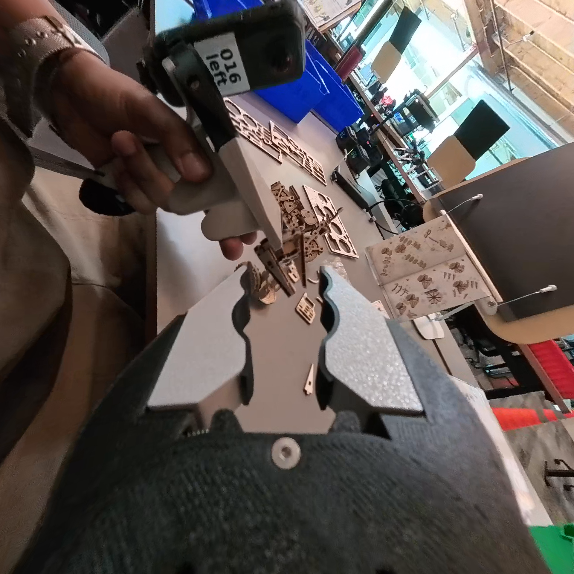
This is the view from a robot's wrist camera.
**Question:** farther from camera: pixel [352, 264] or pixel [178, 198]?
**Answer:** pixel [352, 264]

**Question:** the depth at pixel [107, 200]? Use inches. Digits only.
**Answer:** 7.0

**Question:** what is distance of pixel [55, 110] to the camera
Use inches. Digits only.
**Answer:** 6.5

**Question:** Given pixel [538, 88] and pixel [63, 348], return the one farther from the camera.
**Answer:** pixel [538, 88]

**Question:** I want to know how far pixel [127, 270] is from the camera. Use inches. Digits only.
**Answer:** 11.3

